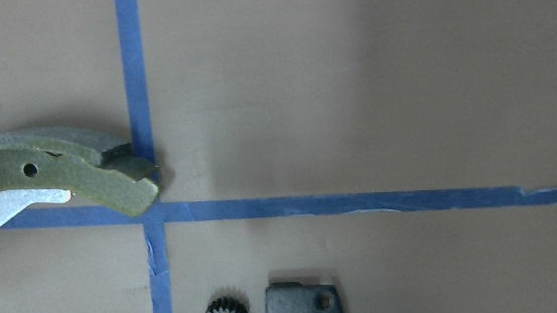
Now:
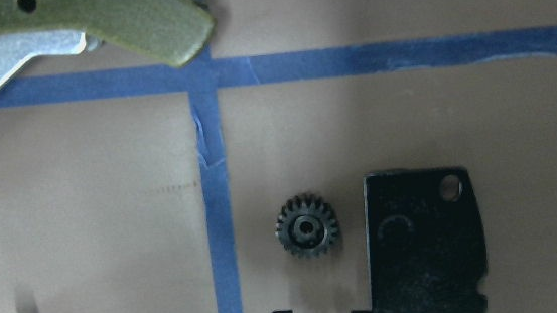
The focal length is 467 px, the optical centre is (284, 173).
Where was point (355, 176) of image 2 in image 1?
[261, 287]
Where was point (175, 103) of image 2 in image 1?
[133, 231]
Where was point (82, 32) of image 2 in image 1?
[68, 190]
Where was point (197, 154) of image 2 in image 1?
[148, 267]
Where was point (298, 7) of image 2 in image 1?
[222, 172]
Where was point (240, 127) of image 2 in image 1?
[179, 249]
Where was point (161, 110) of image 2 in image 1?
[123, 235]
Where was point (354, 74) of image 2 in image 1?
[260, 218]
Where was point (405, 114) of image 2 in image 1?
[296, 245]
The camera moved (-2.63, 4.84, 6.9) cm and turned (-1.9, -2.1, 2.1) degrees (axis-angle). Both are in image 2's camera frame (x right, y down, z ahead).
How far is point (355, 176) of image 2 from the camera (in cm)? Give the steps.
Same point in image 1: (261, 287)
Lens distortion: small
Corrected for the turn = (261, 287) rotated by (1.9, 2.1, -2.1) degrees = (282, 271)
Parallax in y = 271 - 176 = 95 px
Pixels from centre = 271 - 173 = 98 px
Depth = (focal length * move down - pixels from centre * move ahead) / parallax = (467 * 4.84 - 98 * 6.9) / 95 = (2260.28 - 676.2) / 95 = 1584.08 / 95 = 16.7 cm
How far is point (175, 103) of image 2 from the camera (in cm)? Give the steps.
Same point in image 1: (133, 231)
Lens distortion: small
Corrected for the turn = (133, 231) rotated by (1.9, 2.1, -2.1) degrees = (154, 220)
Parallax in y = 220 - 103 = 117 px
Pixels from centre = 220 - 173 = 47 px
Depth = (focal length * move down - pixels from centre * move ahead) / parallax = (467 * 4.84 - 47 * 6.9) / 117 = (2260.28 - 324.3) / 117 = 1935.98 / 117 = 16.5 cm
